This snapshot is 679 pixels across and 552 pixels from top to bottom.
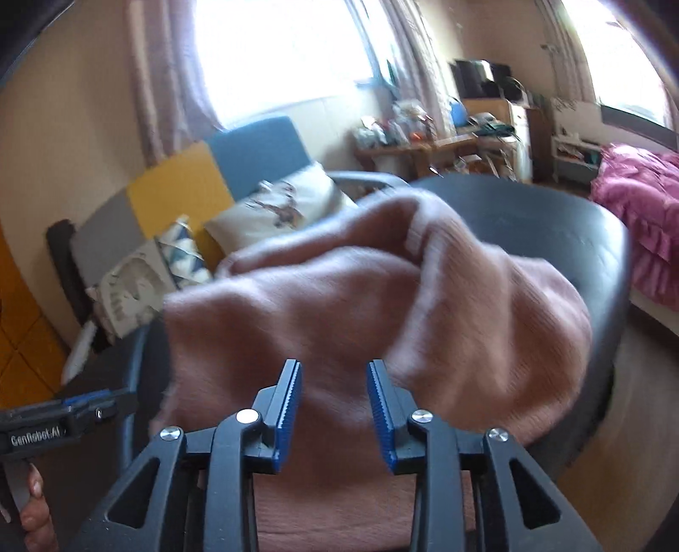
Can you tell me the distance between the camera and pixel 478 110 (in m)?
1.372

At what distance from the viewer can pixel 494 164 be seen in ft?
4.308

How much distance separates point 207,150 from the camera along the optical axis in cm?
80.1

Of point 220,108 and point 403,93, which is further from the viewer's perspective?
point 403,93

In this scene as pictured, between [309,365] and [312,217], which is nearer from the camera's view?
[309,365]

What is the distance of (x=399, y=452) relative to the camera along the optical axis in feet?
0.212

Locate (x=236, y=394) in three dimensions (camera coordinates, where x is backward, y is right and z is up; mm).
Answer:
(-148, -62, -62)

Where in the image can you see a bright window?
(276, 55)

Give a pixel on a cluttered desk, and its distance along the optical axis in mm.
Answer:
(446, 140), 1032 mm

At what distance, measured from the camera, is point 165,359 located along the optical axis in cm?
32.5

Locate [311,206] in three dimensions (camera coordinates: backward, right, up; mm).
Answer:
(-856, -79, 303)

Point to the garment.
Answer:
(340, 306)

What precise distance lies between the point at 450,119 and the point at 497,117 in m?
0.523

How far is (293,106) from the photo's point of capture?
3.515 ft

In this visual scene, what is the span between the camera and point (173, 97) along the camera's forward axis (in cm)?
67.8

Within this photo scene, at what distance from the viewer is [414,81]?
1098 mm

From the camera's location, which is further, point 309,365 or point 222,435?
point 309,365

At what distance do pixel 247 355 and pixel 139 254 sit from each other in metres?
0.847

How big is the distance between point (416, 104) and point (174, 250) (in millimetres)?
1398

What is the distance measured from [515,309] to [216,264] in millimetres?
926
